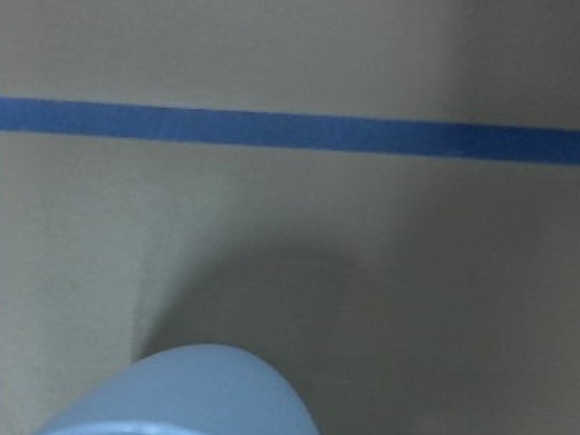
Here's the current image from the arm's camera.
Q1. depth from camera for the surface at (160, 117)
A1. 21.7 centimetres

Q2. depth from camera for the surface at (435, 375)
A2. 22.2 centimetres

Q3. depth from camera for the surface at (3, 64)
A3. 21.7 centimetres

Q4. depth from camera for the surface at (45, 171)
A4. 21.9 centimetres

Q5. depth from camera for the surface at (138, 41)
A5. 21.7 centimetres

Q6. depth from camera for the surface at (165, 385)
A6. 16.4 centimetres

